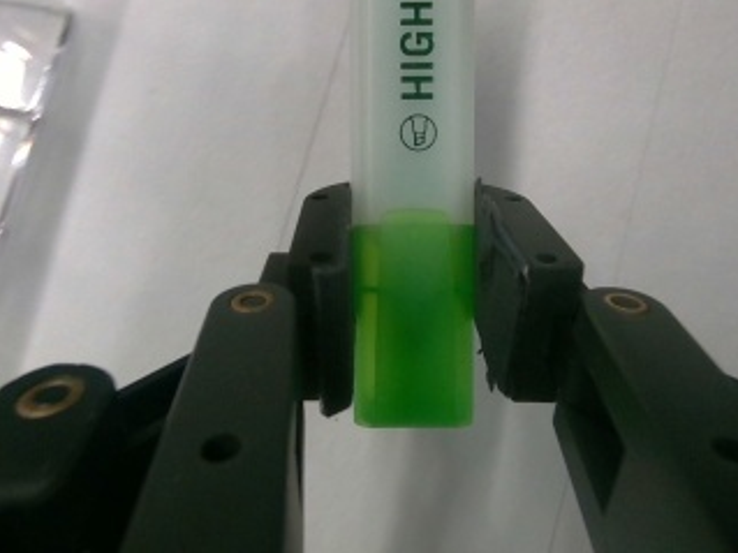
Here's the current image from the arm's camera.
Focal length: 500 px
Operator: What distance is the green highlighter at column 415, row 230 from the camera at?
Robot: Close to 8.9 centimeters.
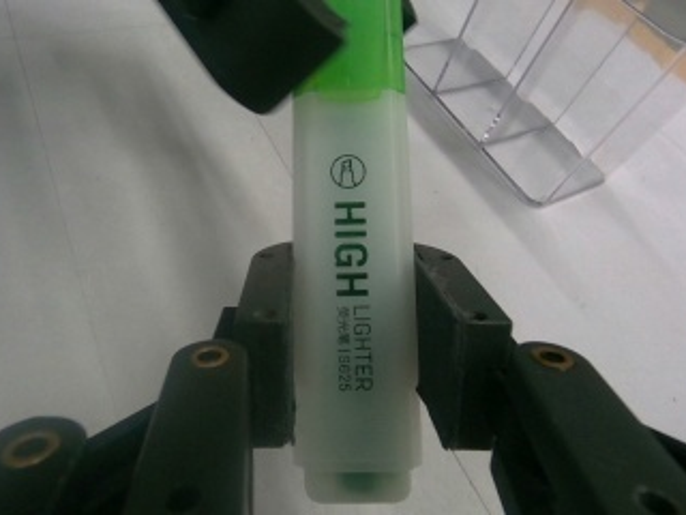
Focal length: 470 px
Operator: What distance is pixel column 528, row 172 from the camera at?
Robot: Close to 22.4 centimeters.
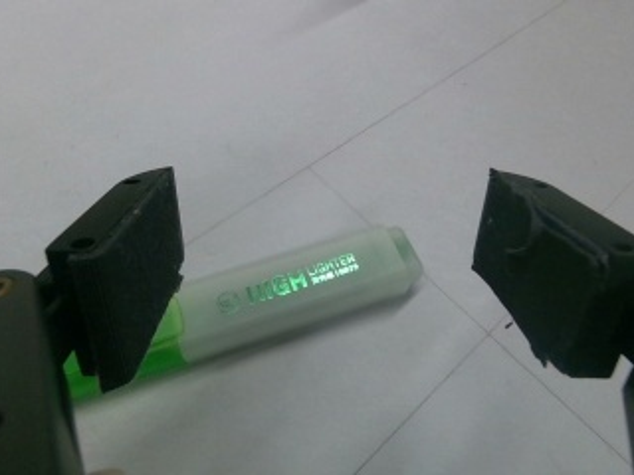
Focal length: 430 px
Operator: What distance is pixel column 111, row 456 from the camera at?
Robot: Close to 11.9 centimeters.
